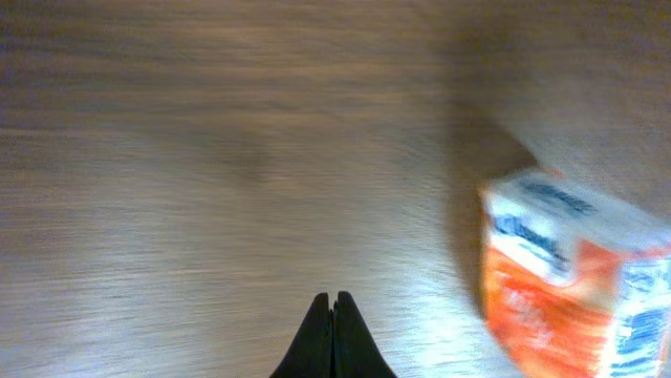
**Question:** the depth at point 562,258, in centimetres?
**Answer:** About 9.7 centimetres.

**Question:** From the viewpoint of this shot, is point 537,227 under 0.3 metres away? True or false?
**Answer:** True.

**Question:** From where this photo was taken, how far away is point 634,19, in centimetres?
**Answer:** About 11.4 centimetres.

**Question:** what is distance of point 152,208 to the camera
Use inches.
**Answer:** About 4.6 inches.

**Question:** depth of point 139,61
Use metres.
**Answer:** About 0.100 metres.

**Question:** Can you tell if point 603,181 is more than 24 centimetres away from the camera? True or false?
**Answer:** False.

